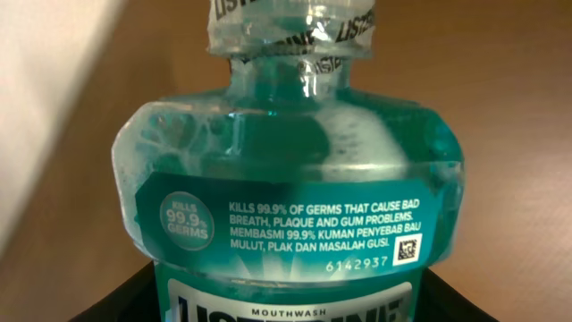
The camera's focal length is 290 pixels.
(1) Give the 3D distance separating pixel (537, 156) and pixel (552, 117). Answer in cm.
Solution: Approximately 2.6 centimetres.
(2) What's the range from the camera to pixel (456, 75), in cm?
Solution: Approximately 20.1 centimetres.
(3) So how far away from us is pixel (461, 222) in this picture, in cm?
Solution: Approximately 19.6 centimetres.
(4) I'd like to know the distance between pixel (461, 222) and pixel (441, 63). Answer in cm.
Solution: Approximately 11.2 centimetres.
(5) Tell me if pixel (537, 156) is beyond 40 centimetres from the camera. True or false?
Solution: False.
